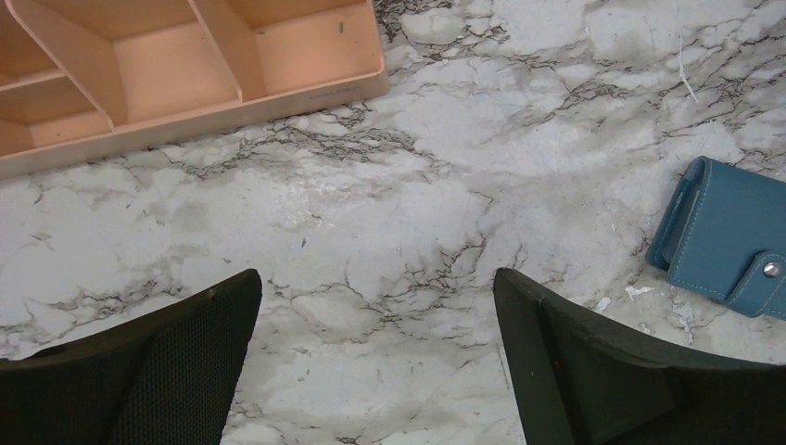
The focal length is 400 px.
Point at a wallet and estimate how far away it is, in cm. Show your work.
Position in the image: (718, 243)
Edges: (711, 297), (762, 176)
Size in pixels = sqrt((762 - 711)**2 + (297 - 176)**2) = 131 px
Actual size ~ 7.6 cm
Depth = focal length * actual size / size in pixels = 400 * 7.6 / 131 = 23.2 cm
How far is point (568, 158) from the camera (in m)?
0.256
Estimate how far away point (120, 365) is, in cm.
7.2
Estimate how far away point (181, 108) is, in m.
0.243
